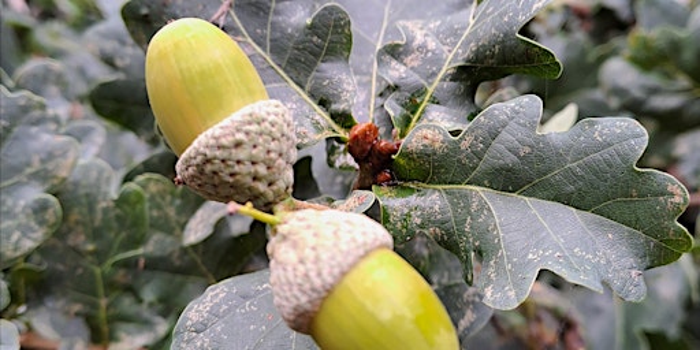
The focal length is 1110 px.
Going by depth from the camera, is the acorn cap near (317, 259) the nearer one relative to the green oak leaf near (539, 203)?
Options: No | Yes
Yes
Going by depth from the camera, is the spot at (278, 70) the nearer one relative to the acorn near (219, 116)?
Options: No | Yes
No
Going by depth from the camera, is the spot at (514, 63) the nearer one relative to the spot at (45, 119)?
Options: Yes | No
Yes
The acorn cap near (317, 259) from the acorn near (219, 116), distance?
Options: 19mm | 33mm
33mm
Give the depth of the spot at (103, 229) relative to the camera.
Options: 86mm | 53mm | 232mm | 141mm
232mm
Checking: how far is the spot at (278, 70) from the green oak leaf near (539, 203)?
Options: 27mm | 55mm
55mm
